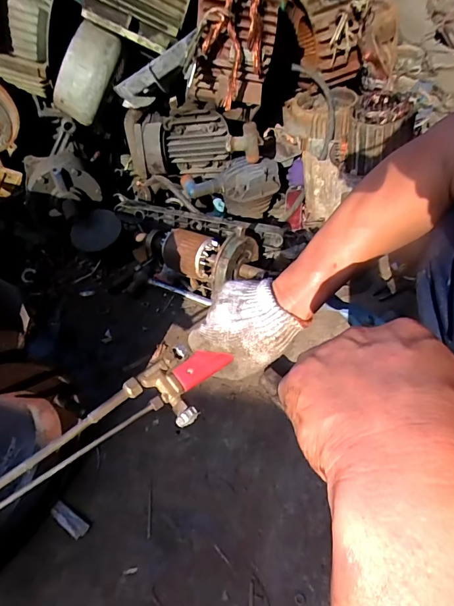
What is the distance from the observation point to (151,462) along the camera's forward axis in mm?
682

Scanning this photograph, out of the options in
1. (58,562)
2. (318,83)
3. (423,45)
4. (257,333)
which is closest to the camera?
(257,333)

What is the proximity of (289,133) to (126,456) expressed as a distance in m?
0.95

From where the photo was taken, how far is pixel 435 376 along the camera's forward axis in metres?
0.17

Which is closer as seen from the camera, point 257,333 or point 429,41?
point 257,333

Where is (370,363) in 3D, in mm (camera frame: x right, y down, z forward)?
(68, 29, 184)

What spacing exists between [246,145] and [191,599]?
0.90 meters

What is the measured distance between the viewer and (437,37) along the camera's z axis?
69.02 inches

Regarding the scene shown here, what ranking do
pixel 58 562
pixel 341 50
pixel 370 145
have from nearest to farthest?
1. pixel 58 562
2. pixel 370 145
3. pixel 341 50

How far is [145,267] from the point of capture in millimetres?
969

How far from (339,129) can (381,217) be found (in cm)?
77.9

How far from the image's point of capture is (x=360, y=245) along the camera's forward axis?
39.4cm

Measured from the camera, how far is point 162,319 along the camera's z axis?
89.1cm

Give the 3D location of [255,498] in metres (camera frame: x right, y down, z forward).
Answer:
(0.047, 0.325, 0.644)

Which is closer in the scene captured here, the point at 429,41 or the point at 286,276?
the point at 286,276

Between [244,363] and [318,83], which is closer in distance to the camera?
[244,363]

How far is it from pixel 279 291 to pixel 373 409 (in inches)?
10.70

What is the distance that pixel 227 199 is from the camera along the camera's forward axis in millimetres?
977

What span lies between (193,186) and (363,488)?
869mm

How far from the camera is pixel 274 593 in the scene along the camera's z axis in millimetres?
556

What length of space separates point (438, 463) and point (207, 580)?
0.57 meters

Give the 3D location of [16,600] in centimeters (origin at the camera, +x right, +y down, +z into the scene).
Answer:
(-30.7, 43.4, 56.8)

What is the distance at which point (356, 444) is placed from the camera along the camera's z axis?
0.15 meters
